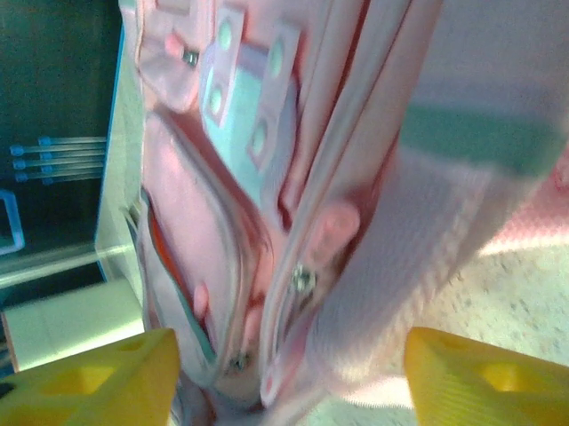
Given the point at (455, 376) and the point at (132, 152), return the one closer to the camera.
the point at (455, 376)
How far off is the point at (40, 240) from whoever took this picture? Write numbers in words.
eighty-one centimetres
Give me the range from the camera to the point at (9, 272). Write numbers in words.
eighty-two centimetres
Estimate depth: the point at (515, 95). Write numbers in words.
seven centimetres
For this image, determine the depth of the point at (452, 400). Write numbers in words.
seven centimetres
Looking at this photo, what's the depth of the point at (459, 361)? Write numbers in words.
seven centimetres
